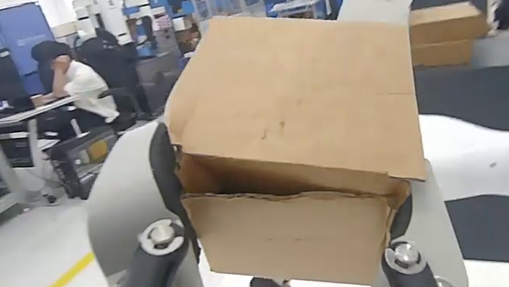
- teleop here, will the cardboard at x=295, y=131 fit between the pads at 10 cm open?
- Yes
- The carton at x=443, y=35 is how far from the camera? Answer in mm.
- Around 1135 mm
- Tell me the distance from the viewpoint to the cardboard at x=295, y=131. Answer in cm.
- Around 11.6 cm
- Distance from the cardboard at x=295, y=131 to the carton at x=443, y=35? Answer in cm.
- Around 118.7 cm
